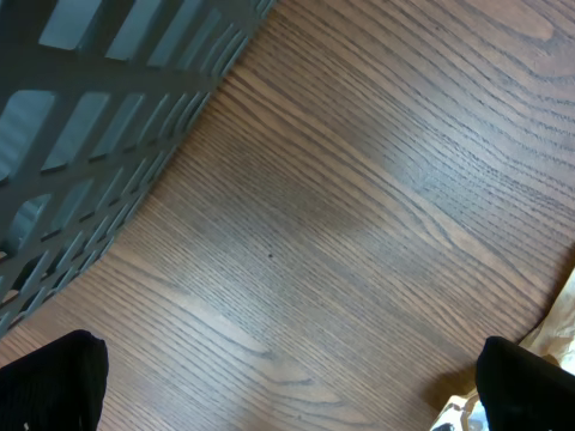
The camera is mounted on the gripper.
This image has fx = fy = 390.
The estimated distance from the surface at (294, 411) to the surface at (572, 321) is 211 mm.
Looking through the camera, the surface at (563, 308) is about 253 mm away.
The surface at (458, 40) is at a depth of 235 mm.
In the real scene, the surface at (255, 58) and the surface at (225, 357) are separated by 227 mm, point to point.
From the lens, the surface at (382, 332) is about 287 mm away.
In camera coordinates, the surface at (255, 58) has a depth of 255 mm.
